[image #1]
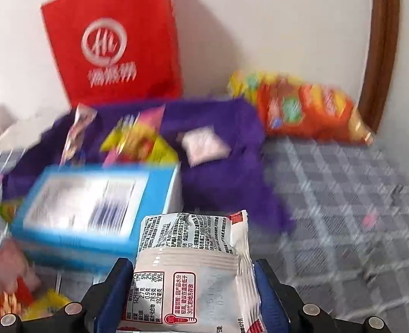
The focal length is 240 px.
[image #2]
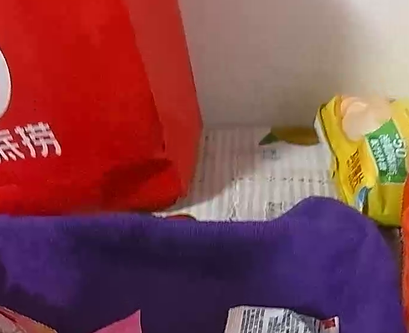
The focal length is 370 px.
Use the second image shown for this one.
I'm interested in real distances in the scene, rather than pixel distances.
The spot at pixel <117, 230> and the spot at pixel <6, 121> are 10 cm apart.
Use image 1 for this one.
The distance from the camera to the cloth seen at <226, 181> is 23 cm.
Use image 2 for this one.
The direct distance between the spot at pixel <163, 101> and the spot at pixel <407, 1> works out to 21 cm.
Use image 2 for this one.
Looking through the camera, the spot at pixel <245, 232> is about 22 cm away.
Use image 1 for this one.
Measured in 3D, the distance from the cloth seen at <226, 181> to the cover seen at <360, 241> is 16 cm.
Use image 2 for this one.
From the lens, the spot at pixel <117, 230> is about 23 cm away.
